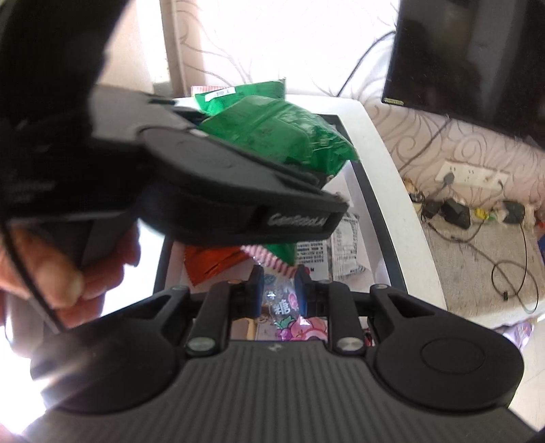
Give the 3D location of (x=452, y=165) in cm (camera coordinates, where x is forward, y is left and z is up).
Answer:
(65.2, -55.6, 14.1)

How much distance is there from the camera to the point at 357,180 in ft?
0.798

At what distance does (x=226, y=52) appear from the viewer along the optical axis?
478mm

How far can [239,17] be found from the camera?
1.360 ft

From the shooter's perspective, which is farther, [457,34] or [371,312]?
[457,34]

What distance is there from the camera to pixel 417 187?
74.1 cm

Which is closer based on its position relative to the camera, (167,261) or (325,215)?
(325,215)

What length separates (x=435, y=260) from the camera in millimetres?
644

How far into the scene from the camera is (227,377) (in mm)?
44

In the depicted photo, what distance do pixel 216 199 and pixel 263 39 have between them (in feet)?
1.757

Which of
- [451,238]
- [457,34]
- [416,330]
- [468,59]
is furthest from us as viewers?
[451,238]

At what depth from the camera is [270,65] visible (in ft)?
1.645

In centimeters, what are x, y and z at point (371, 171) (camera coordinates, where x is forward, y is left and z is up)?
(29.9, -11.7, 4.8)

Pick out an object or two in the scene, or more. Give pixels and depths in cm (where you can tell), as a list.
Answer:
- white printed packet [344,245]: 18.4 cm
- held green bag [282,133]: 14.5 cm
- clear candy packet [282,300]
- orange packet [211,262]: 19.8 cm

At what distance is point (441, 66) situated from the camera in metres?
0.374

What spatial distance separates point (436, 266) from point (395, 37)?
0.619 m

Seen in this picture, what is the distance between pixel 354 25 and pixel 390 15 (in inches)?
3.47

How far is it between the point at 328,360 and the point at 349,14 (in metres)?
0.575
